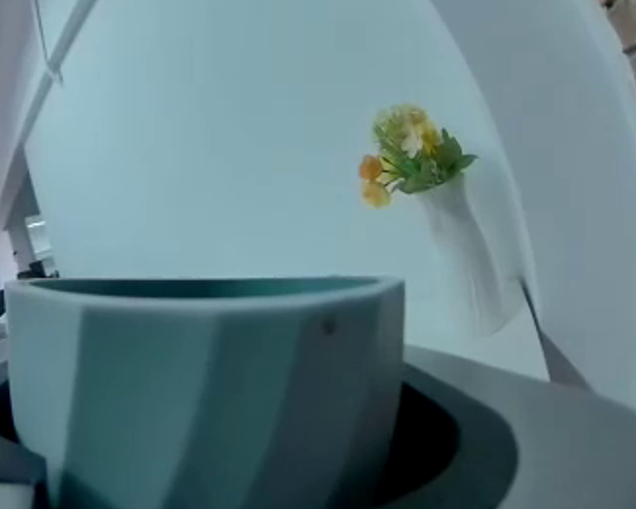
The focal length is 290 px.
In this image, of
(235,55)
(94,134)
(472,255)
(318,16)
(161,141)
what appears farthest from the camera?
(94,134)

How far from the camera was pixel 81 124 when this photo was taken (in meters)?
0.913

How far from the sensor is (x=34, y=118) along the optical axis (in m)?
1.109

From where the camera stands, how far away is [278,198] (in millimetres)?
691

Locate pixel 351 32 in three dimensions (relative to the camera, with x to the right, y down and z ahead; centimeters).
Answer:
(9.2, -41.1, 48.4)

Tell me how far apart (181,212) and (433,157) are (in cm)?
72.5

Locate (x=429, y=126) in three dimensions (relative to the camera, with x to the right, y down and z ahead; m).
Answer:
(0.154, -0.158, 0.377)

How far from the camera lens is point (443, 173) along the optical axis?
398 millimetres

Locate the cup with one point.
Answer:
(206,431)

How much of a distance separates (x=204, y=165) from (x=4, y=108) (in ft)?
7.261

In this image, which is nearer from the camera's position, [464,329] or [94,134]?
[464,329]

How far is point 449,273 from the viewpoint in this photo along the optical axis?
17.40 inches

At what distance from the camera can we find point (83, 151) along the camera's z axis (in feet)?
3.172

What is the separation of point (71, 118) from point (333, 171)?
125.9 centimetres

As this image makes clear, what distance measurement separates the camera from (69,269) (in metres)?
1.443

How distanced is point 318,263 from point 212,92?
0.502 metres

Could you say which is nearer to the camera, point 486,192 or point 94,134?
point 486,192

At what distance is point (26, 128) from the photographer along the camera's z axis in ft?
3.794
